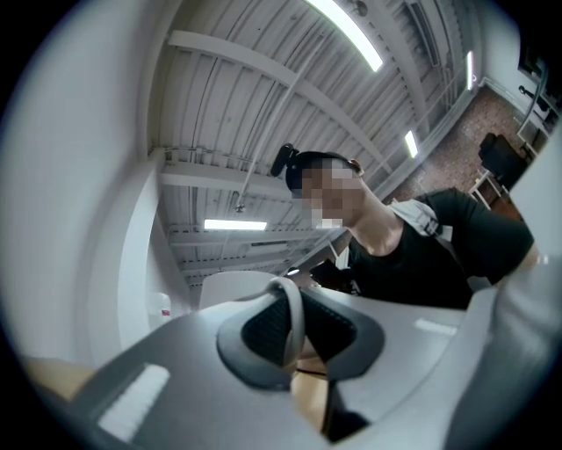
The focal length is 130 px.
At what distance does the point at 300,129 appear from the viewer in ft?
5.442

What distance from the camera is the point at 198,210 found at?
2027 mm

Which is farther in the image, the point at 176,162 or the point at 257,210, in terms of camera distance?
the point at 257,210

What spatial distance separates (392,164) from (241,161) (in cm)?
364.0

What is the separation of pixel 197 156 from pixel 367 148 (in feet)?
9.356

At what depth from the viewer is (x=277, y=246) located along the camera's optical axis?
3770mm

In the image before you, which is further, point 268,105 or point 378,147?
point 378,147

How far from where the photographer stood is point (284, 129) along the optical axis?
159.2 centimetres

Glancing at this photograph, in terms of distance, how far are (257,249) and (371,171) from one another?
359.0 centimetres

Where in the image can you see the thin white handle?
(294, 317)

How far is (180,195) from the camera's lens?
5.489 ft

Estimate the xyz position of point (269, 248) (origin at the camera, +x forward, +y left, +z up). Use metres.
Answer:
(3.699, 0.535, -0.745)

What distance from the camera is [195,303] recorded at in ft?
11.487

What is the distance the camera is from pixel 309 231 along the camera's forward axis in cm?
391.4

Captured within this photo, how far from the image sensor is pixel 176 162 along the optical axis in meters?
1.338

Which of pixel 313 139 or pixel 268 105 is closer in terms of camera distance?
pixel 268 105

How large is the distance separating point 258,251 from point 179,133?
3.235 m

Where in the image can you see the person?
(421, 256)

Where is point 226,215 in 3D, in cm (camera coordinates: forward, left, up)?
(237.0, 117.5, 12.4)
